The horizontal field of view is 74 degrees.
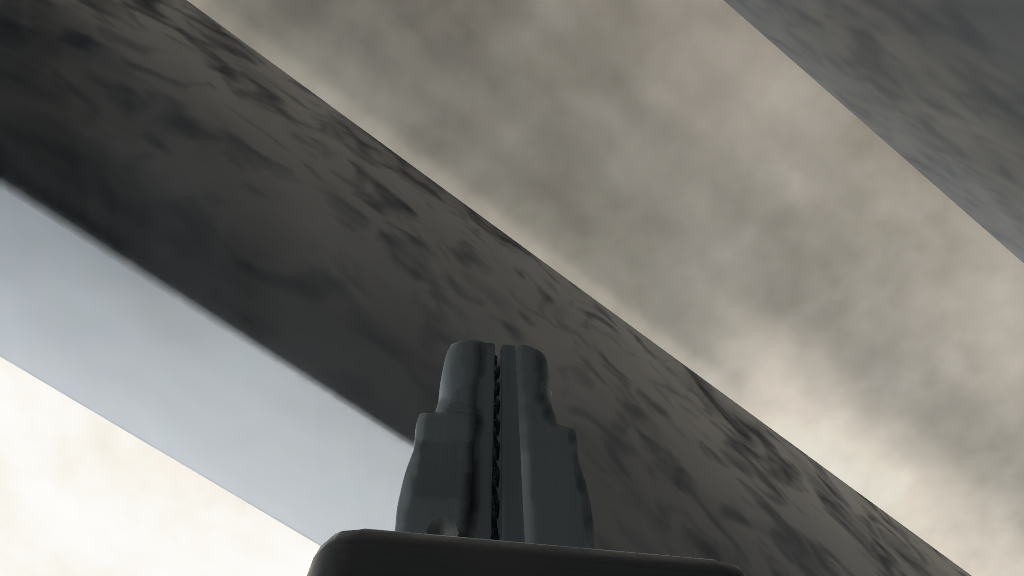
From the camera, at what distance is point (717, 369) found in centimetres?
66.1

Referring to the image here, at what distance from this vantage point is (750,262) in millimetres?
625

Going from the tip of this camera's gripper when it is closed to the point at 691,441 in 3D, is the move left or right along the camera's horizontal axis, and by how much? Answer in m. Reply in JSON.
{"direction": "right", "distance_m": 0.084}

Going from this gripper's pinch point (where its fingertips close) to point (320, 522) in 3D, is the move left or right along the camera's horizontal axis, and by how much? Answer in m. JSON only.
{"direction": "left", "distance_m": 0.044}

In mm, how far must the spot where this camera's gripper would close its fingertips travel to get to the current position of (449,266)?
122

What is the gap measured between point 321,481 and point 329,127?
0.700 ft

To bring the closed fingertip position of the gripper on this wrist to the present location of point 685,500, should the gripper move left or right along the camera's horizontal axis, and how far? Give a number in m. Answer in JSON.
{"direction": "right", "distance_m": 0.066}

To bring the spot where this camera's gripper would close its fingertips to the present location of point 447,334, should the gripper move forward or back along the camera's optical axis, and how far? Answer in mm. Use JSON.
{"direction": "forward", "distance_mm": 60}

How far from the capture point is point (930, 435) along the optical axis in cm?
68.0

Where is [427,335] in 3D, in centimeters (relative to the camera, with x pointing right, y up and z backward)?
(-2.7, -1.5, -21.7)

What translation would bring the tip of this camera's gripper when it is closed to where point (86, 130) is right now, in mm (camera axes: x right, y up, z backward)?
(-109, 63, -16)

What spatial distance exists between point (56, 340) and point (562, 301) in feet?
0.775

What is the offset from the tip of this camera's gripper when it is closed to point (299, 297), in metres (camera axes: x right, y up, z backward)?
(-0.053, 0.018, -0.017)

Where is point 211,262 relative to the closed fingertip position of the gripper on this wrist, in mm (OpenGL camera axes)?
(-70, 27, -3)

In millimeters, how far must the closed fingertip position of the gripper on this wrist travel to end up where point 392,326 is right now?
51

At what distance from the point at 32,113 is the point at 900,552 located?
44.7cm

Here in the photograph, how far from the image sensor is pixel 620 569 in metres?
0.047

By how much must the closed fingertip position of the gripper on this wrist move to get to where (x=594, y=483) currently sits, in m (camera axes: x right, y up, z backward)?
(0.029, -0.039, -0.042)

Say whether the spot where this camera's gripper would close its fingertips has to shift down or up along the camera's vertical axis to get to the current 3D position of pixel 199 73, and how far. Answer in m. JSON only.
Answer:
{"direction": "up", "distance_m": 0.107}

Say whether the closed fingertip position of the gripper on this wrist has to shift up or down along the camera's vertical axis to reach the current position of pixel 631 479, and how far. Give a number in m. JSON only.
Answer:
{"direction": "down", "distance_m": 0.043}
